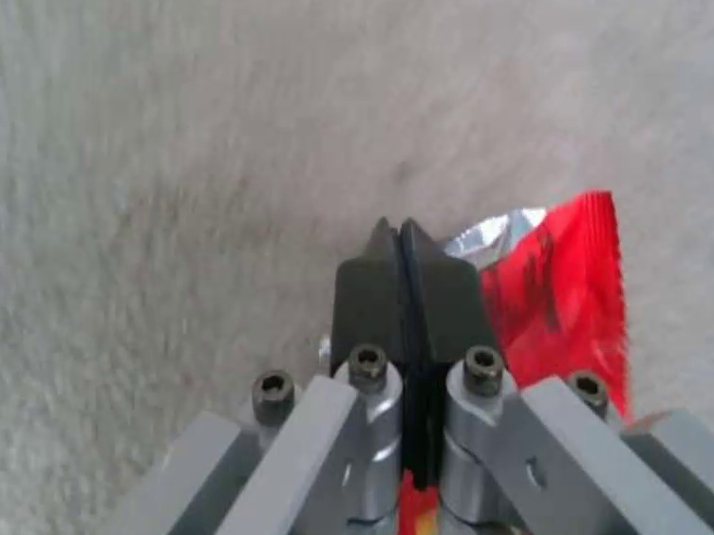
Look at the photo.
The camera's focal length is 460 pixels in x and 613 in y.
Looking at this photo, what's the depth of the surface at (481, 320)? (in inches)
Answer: From the lens, the surface at (481, 320) is about 4.3 inches away.
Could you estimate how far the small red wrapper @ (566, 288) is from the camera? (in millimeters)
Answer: The camera sees the small red wrapper @ (566, 288) at a depth of 135 millimeters.
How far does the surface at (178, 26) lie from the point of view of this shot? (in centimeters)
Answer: The estimated depth of the surface at (178, 26) from the camera is 13.4 centimeters.
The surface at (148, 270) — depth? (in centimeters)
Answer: The estimated depth of the surface at (148, 270) from the camera is 12.5 centimeters.
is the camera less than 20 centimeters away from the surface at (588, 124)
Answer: yep
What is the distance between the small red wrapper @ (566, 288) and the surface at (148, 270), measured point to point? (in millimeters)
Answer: Between the small red wrapper @ (566, 288) and the surface at (148, 270), the distance is 118 millimeters.
